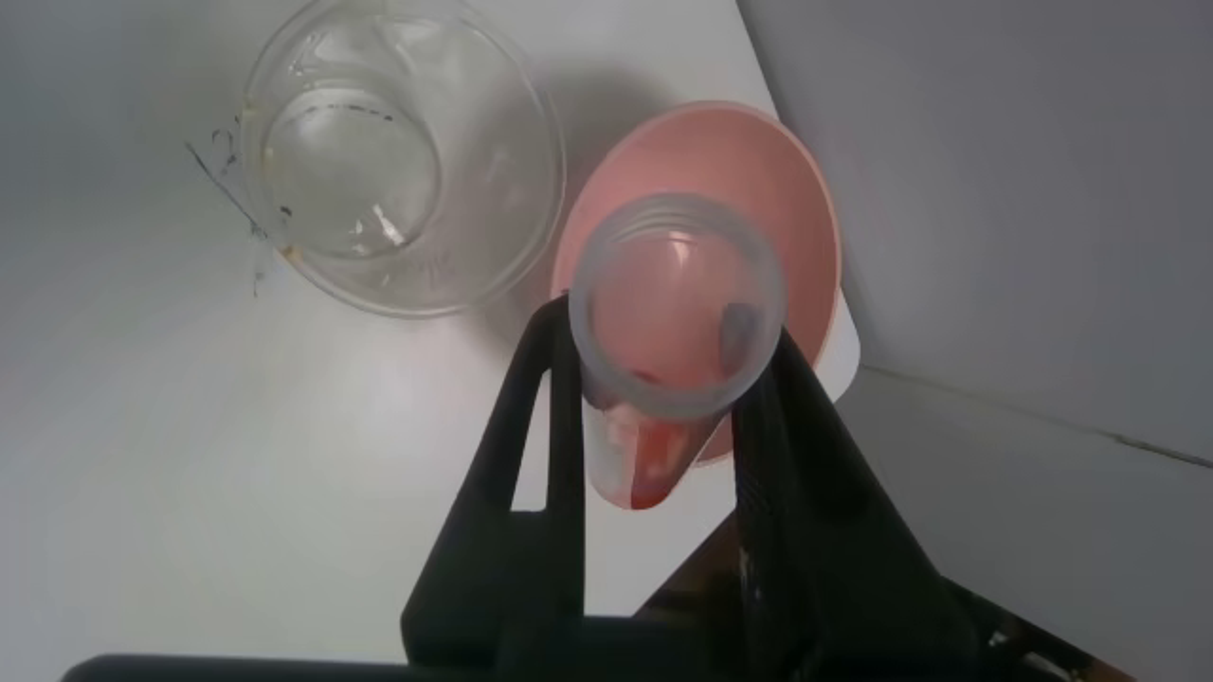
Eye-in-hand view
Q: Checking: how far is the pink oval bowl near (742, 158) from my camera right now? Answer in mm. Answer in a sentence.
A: The camera is 269 mm from the pink oval bowl near (742, 158).
